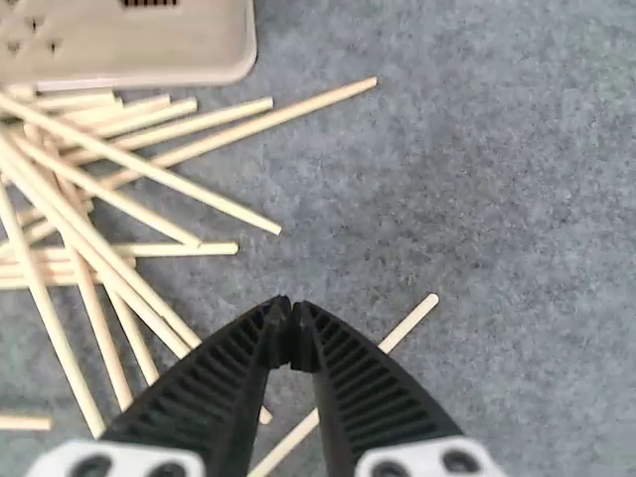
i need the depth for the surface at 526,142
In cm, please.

Looks like 24.6 cm.

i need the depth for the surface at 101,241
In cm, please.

Looks like 20.1 cm.

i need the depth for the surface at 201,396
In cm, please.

Looks like 9.1 cm.

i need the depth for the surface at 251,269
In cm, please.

Looks like 22.0 cm.

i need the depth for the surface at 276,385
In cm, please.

Looks like 21.4 cm.

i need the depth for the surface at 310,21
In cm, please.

Looks like 24.0 cm.

